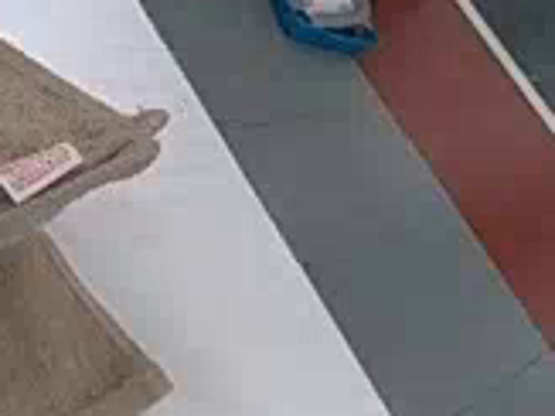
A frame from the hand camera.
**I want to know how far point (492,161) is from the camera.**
It's 241 cm away.

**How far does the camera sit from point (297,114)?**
196 cm.

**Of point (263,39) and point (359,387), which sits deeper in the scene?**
Point (263,39), it's more distant.

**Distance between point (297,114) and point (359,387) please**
Somewhere around 157 cm.

